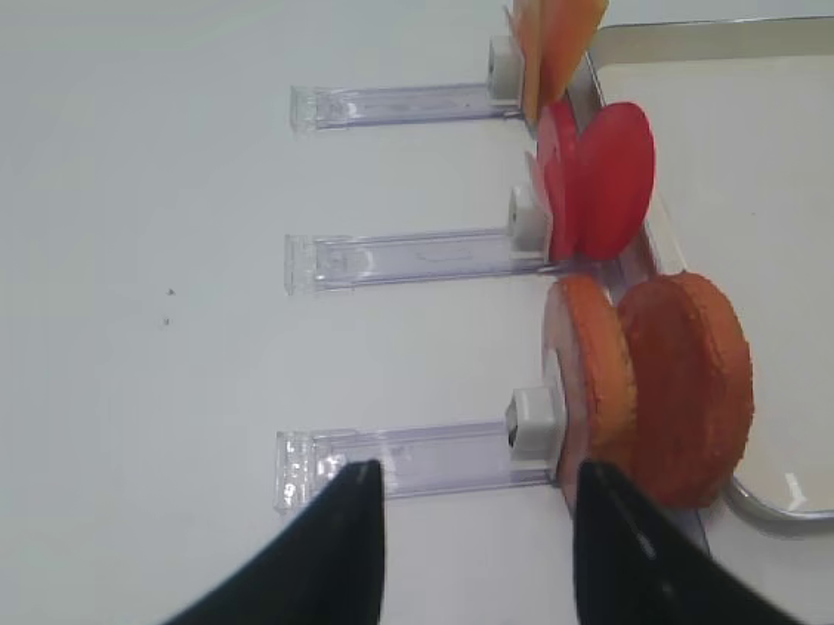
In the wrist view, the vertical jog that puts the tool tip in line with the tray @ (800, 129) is 1.3 centimeters up.
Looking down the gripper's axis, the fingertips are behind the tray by 39.1 centimeters.
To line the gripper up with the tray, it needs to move 21.8 centimeters to the right.
